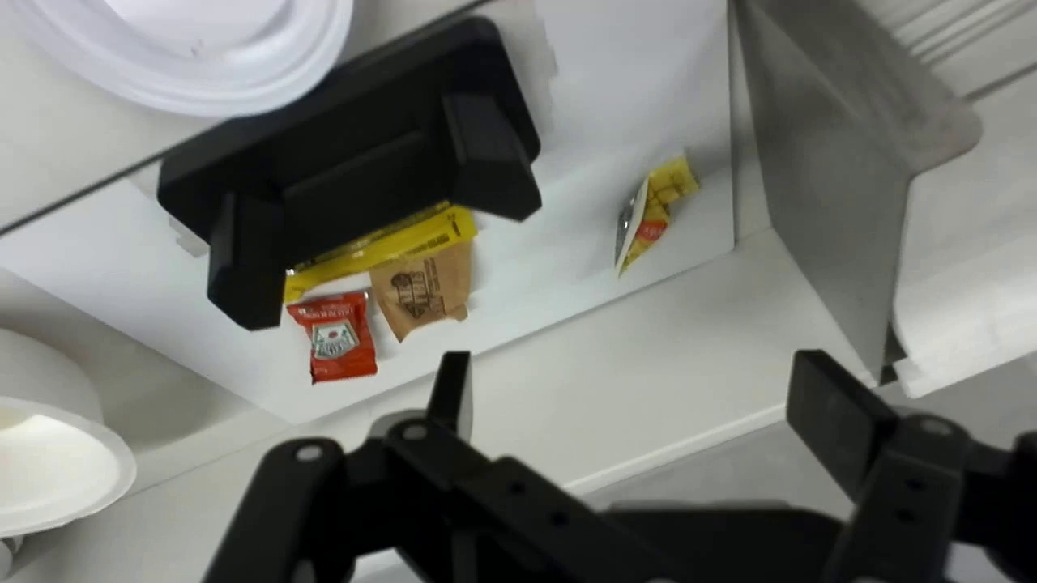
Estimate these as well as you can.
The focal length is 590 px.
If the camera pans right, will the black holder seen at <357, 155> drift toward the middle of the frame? no
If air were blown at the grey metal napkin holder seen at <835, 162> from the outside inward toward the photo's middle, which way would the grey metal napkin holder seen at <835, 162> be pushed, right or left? left
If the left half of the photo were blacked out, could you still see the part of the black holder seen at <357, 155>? no
